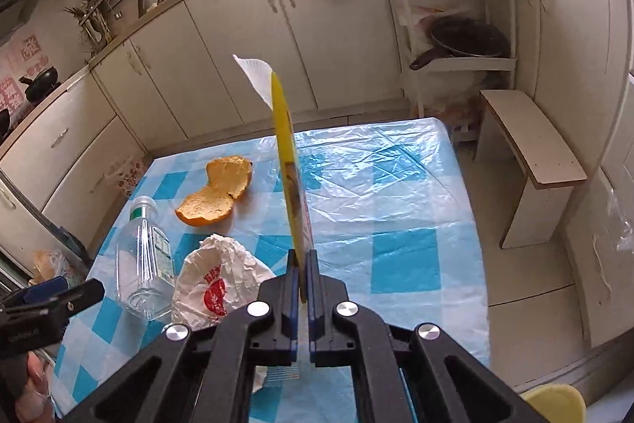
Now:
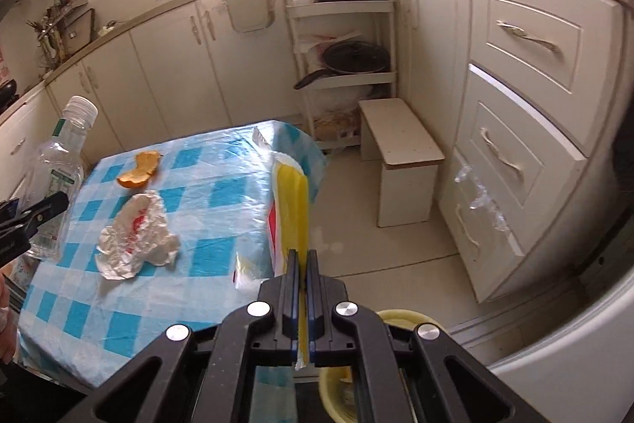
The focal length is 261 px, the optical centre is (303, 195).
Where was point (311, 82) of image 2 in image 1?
[427, 63]
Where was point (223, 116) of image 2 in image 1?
[308, 98]
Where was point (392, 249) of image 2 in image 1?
[514, 277]
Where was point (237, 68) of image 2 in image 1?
[325, 41]
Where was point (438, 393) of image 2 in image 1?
on the gripper
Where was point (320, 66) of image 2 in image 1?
[430, 44]
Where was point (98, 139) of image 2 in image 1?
[156, 124]
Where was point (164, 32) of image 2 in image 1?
[229, 0]
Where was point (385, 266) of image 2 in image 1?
[507, 299]
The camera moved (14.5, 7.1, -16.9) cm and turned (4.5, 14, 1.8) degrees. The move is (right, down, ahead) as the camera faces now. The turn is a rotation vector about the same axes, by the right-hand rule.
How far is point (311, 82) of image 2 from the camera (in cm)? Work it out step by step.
In image 1: (427, 63)
Lens distortion: too large to triangulate
Estimated depth ~ 82.2 cm
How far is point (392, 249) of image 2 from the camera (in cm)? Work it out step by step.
In image 1: (514, 277)
Lens distortion: too large to triangulate
Estimated depth ~ 73.4 cm
